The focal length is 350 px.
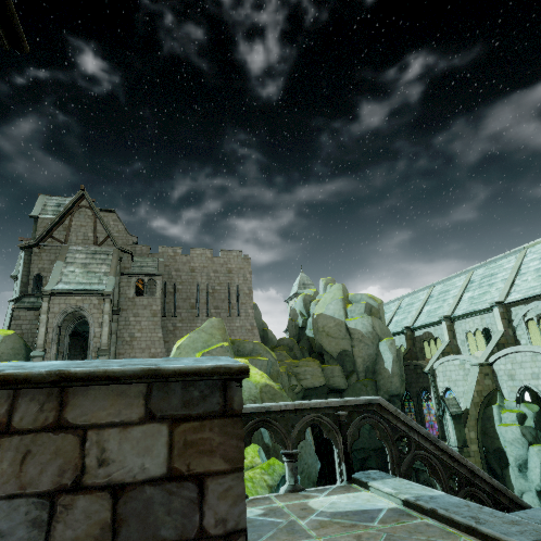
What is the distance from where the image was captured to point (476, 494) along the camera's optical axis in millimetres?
5889

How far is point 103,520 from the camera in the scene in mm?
1757

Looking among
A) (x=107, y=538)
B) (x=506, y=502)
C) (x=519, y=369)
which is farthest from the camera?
(x=519, y=369)

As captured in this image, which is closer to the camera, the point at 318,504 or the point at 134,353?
the point at 318,504

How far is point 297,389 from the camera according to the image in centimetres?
3247

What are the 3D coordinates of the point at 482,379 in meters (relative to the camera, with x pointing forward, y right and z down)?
(27.69, 16.66, 8.71)

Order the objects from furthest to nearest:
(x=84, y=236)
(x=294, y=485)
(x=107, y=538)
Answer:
1. (x=84, y=236)
2. (x=294, y=485)
3. (x=107, y=538)

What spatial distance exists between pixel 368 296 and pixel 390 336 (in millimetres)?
4944

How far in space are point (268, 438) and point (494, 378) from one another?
2337cm

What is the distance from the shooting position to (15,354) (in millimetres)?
23598

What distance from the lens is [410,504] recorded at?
13.5 ft

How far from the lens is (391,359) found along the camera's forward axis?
112 feet

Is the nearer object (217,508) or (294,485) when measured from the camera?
(217,508)

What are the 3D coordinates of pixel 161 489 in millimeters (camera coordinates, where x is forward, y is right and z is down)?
(1885, -622, 1245)

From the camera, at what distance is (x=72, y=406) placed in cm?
189

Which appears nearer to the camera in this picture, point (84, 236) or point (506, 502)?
point (506, 502)

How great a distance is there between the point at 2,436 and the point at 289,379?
3260 centimetres

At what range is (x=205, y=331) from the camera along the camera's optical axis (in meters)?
23.8

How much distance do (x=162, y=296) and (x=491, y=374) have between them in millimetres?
29519

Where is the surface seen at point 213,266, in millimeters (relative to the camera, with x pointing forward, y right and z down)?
(36594, -6128, -273)

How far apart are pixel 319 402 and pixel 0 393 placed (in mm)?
4529

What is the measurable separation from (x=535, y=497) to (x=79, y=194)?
139 ft

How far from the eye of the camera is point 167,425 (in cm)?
200
